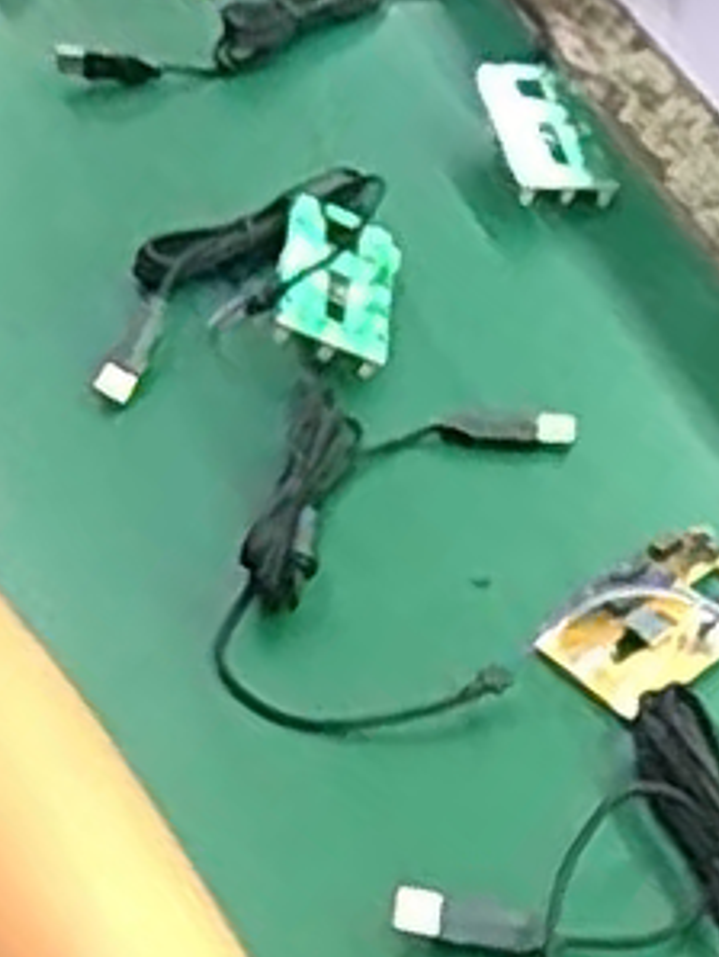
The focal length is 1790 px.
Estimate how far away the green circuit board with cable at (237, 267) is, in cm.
68.4
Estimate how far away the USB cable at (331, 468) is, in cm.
58.5
